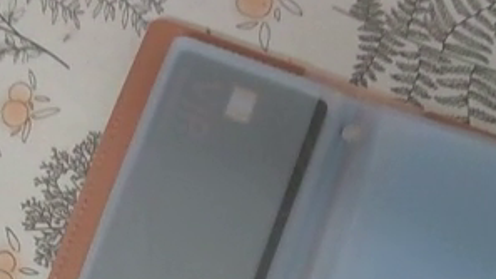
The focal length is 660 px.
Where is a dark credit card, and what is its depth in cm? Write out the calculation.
Location: (207, 191)
Endpoints: (129, 162), (286, 221)
Apparent span = √((286 − 129)² + (221 − 162)²) = 168 px
True span ≈ 5.6 cm
Depth = focal length × true span ÷ apparent span = 660 × 5.6 ÷ 168 = 22.0 cm
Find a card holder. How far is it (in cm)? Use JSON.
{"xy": [466, 266], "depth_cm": 20.9}
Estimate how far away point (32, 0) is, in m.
0.246
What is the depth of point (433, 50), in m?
0.230
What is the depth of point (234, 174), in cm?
21.8
